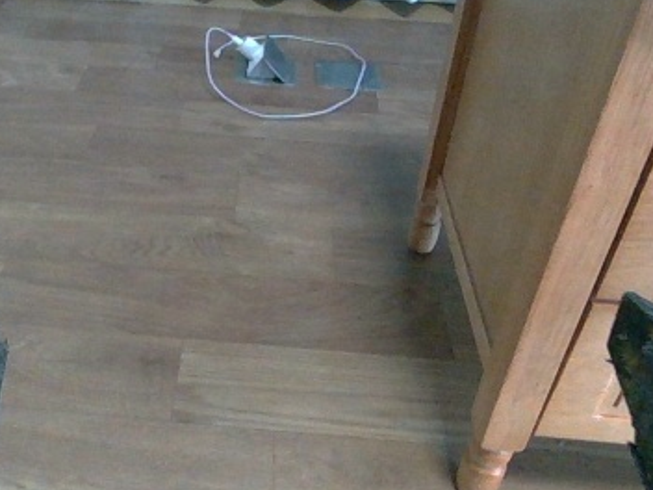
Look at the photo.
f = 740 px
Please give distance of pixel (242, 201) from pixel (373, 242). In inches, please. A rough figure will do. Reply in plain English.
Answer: 8 inches or so.
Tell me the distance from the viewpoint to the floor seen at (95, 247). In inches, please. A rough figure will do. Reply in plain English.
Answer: About 38 inches from the camera.
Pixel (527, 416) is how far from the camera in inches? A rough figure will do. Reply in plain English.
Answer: It's about 25 inches away.
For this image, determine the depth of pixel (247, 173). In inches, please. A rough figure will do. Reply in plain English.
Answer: It's 45 inches away.
